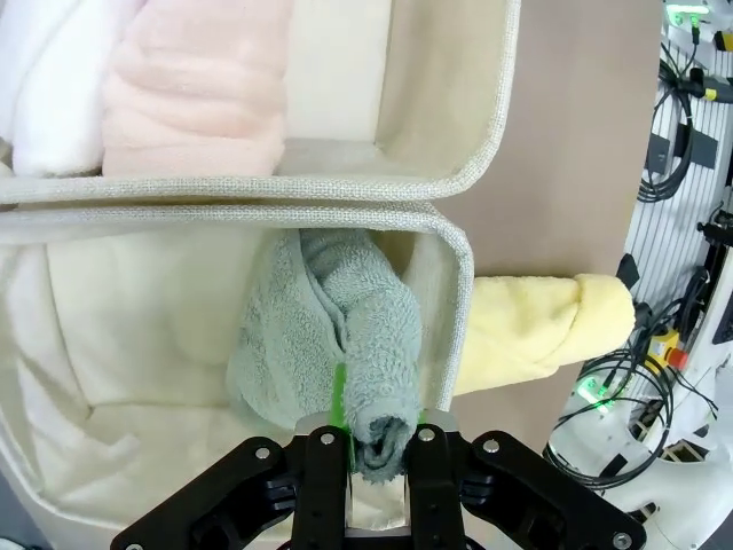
Query: i need the depth for point [214, 190]
Result: 14.4cm
Query: i need the depth for the sage-green cone towel near [333, 332]
Result: 17.2cm
Query: i need the depth for point [530, 232]
Result: 34.9cm
Query: i need the depth for point [60, 446]
Result: 23.7cm
Query: i need the depth for point [316, 118]
Result: 26.0cm
Query: i need the depth for point [391, 411]
Result: 11.5cm
